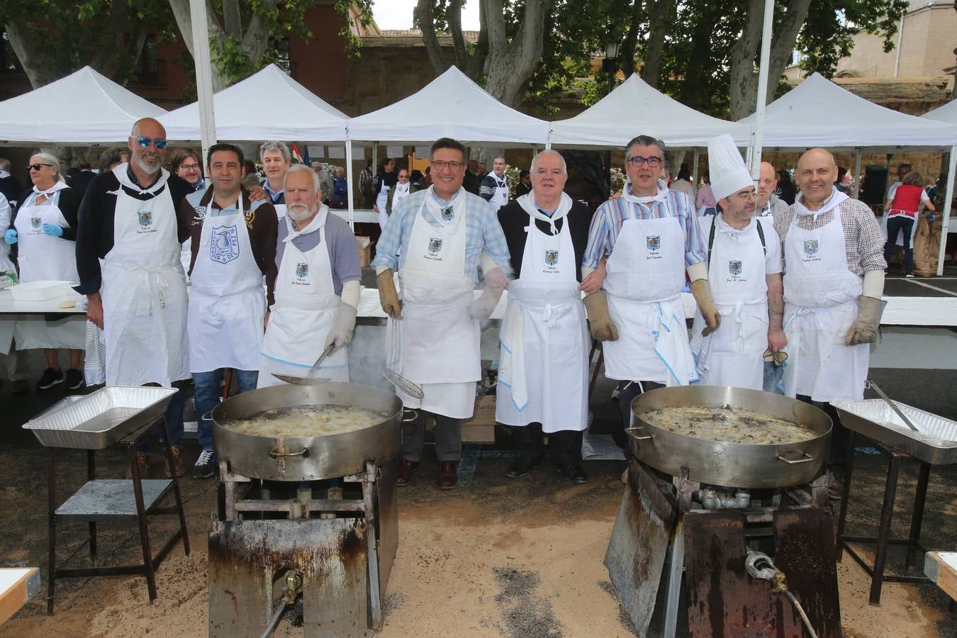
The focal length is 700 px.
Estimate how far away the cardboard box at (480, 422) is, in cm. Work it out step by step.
Edges: (480, 396), (479, 444)
Actual span ≈ 29.4 cm
Apparent span = √((480 − 479)² + (444 − 396)²) = 48 px
Depth = focal length × actual span ÷ apparent span = 700 × 29.4 ÷ 48 = 428.8 cm
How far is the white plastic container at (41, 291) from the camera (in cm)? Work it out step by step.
Edges: (11, 294), (71, 287)
Actual span ≈ 37.1 cm
Apparent span = √((71 − 11)² + (294 − 287)²) = 60 px
Depth = focal length × actual span ÷ apparent span = 700 × 37.1 ÷ 60 = 432.8 cm
